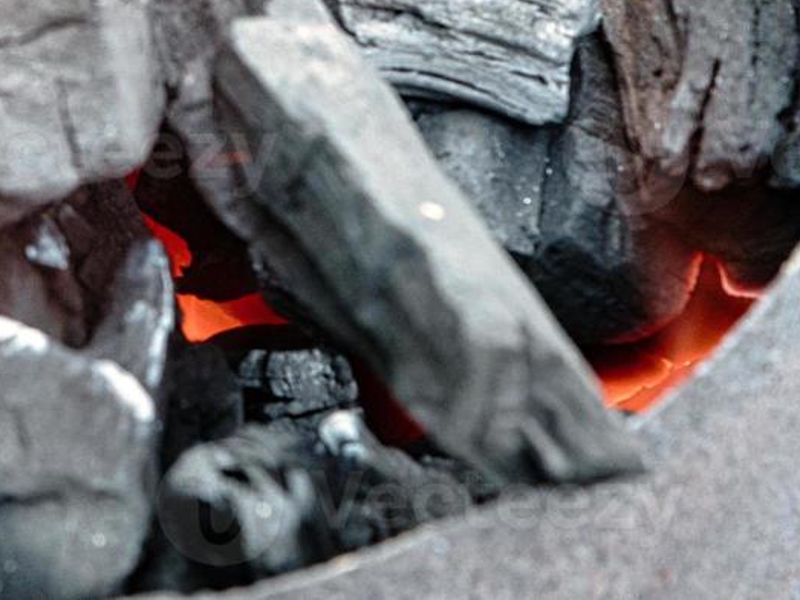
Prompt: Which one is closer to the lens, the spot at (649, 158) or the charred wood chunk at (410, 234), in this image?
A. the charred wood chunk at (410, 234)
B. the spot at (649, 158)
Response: A.

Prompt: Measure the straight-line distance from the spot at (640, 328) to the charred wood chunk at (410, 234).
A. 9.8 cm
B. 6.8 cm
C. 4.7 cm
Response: A.

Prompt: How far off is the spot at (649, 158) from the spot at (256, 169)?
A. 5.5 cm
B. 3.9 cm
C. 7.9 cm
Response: C.

